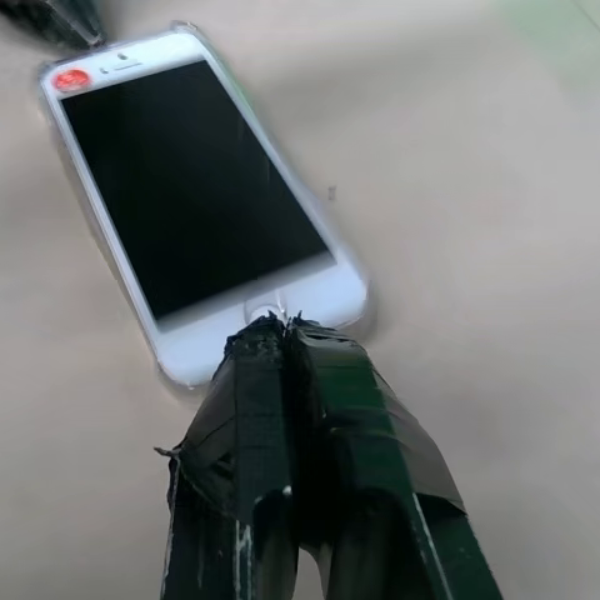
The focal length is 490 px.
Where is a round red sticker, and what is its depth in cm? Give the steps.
Position in the image: (71, 80)
Edges: (54, 84), (88, 76)
Size in pixels = √((88 − 54)² + (84 − 76)²) = 35 px
Physical size ≈ 1.1 cm
Depth = focal length × physical size ÷ size in pixels = 490 × 1.1 ÷ 35 = 15.4 cm
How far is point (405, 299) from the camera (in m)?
0.14
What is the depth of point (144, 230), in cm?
14.0
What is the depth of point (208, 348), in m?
0.13
